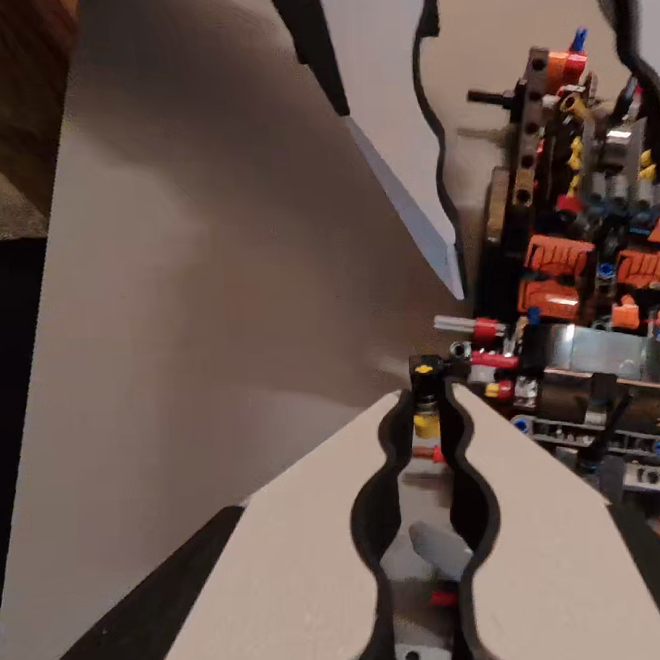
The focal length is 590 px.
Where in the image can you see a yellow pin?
(426, 421)

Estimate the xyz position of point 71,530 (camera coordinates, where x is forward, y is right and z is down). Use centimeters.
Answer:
(22.6, -9.4, 7.8)

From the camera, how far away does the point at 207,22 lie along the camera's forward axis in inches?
12.87

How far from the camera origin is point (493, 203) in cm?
25.3

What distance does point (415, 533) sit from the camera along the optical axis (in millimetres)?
204

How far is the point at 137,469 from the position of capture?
0.23 metres

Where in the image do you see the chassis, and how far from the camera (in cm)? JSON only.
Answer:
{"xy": [590, 281], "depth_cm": 21.3}

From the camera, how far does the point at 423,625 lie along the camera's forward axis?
19.3cm

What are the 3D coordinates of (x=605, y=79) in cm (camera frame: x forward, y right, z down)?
(28.8, 13.3, -11.4)

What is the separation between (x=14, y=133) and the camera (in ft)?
2.38

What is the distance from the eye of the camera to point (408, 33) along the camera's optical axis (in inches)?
6.32

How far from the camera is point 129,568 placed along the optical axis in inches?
8.56
